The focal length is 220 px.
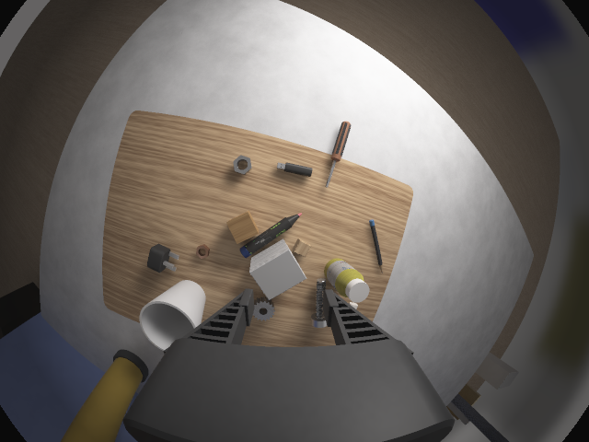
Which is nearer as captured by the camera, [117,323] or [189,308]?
[189,308]

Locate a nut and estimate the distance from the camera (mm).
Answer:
(199, 252), 313 mm

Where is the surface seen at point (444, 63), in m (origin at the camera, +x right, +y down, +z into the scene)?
(1.274, -1.328, 1.166)

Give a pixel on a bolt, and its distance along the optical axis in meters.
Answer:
(319, 316), 0.340 meters

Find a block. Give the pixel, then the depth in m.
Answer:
[276,270], 0.270 m

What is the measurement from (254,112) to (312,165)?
126 mm

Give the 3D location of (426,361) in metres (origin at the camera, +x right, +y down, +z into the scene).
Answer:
(0.375, 0.398, 0.441)

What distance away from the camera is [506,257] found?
46.2 centimetres

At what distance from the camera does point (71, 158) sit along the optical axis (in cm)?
25.4

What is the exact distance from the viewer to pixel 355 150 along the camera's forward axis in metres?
0.34

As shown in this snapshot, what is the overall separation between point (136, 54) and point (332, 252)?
0.54m

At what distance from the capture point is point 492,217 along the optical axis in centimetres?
42.5

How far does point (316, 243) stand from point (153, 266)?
26.3cm

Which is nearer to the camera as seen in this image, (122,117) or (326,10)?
(122,117)

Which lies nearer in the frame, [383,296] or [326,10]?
[383,296]

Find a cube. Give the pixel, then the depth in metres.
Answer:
(242,226), 0.293 metres

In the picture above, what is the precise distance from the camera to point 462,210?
39.7cm

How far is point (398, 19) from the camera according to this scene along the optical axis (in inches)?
41.95

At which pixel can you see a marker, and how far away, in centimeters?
[269, 235], 31.6 centimeters

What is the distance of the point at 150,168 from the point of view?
0.956 ft

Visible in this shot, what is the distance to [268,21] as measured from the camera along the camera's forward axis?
0.29 metres

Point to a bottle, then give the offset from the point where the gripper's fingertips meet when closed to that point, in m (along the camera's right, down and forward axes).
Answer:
(346, 280), offset (0.075, 0.021, 0.125)

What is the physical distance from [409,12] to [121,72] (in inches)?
87.65
